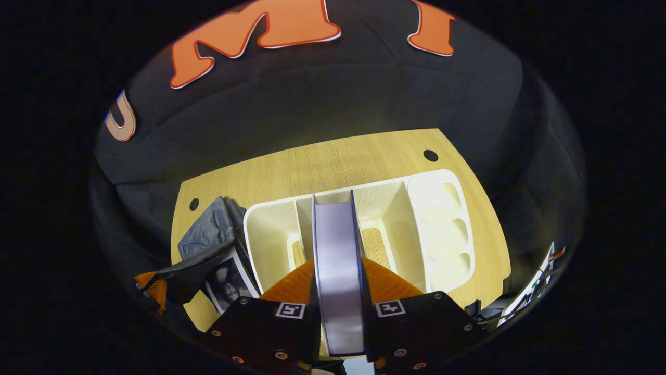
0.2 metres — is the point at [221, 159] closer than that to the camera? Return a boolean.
false
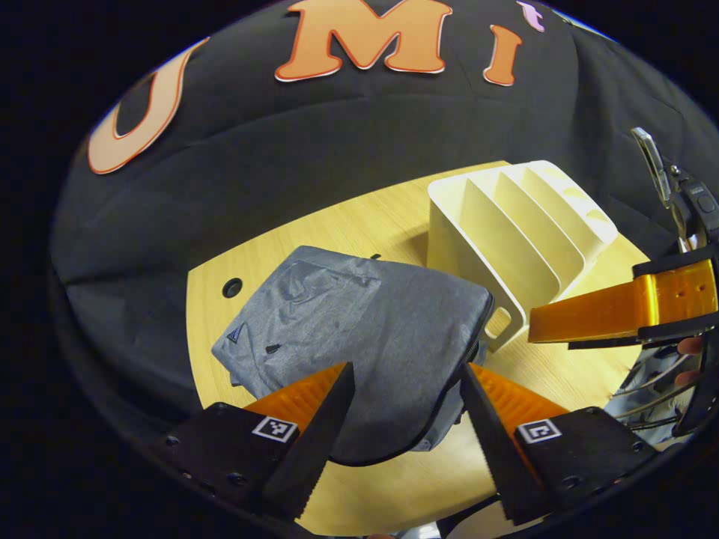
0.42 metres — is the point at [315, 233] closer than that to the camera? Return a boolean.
false
